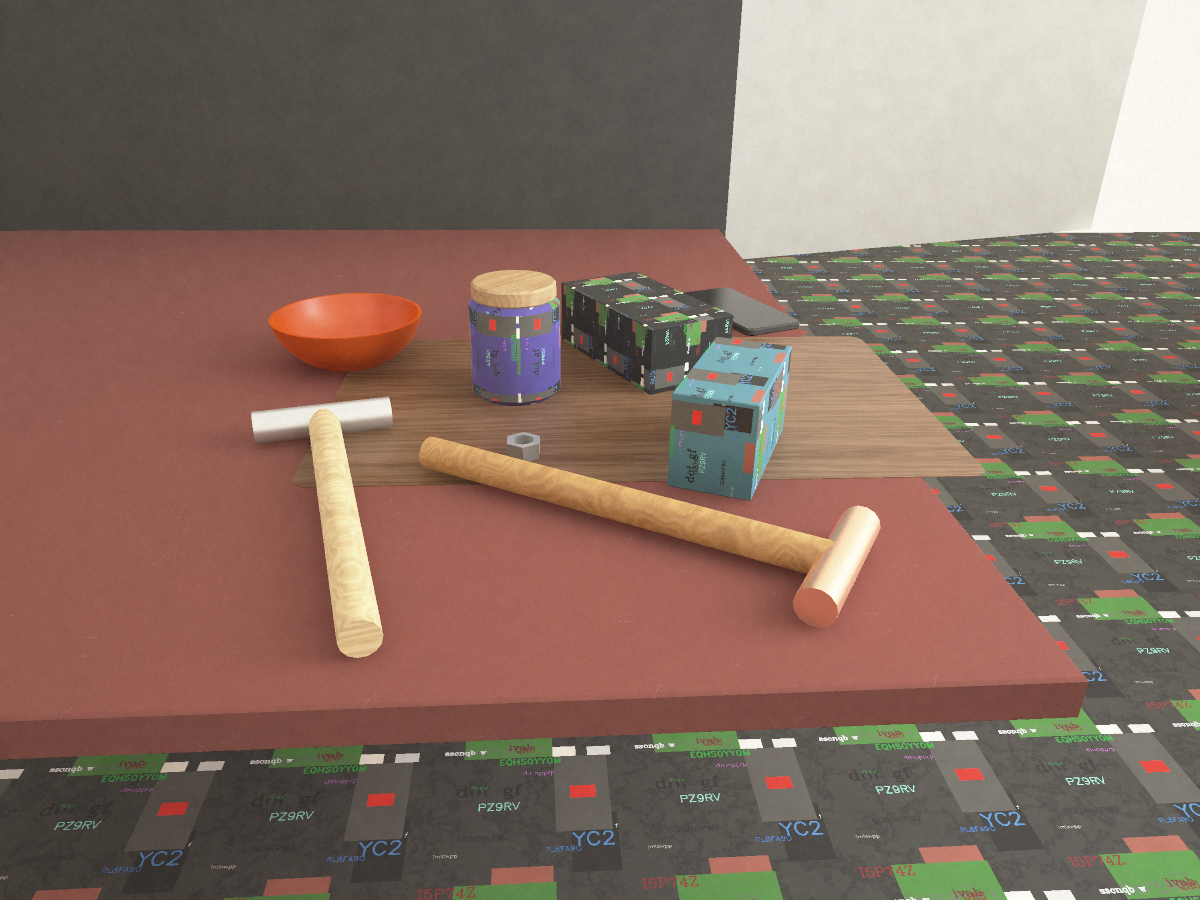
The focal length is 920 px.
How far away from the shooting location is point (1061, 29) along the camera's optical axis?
490.0cm

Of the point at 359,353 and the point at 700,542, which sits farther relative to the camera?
the point at 359,353

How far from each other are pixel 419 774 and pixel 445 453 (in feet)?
3.528

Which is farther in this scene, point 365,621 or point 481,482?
point 481,482

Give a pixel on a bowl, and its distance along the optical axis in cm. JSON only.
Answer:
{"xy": [346, 323], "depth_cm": 96.7}

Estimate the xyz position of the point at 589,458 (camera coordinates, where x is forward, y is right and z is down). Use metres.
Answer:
(0.736, -0.008, 0.007)

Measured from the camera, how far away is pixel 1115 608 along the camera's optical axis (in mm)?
2055

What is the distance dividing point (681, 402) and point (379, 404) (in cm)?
26.5

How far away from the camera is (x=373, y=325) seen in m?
0.968

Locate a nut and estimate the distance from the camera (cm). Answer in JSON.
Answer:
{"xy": [523, 446], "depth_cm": 72.3}

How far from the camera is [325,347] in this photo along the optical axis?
847 millimetres

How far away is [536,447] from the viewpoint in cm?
72.8

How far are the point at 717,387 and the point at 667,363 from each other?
0.185 m

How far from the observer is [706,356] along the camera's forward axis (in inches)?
28.72

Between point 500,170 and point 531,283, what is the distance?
27.07 inches

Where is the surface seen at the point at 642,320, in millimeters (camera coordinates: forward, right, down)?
(850, 39, -120)

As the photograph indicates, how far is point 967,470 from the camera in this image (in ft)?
2.381

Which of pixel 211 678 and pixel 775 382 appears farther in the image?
pixel 775 382

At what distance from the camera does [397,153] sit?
55.19 inches
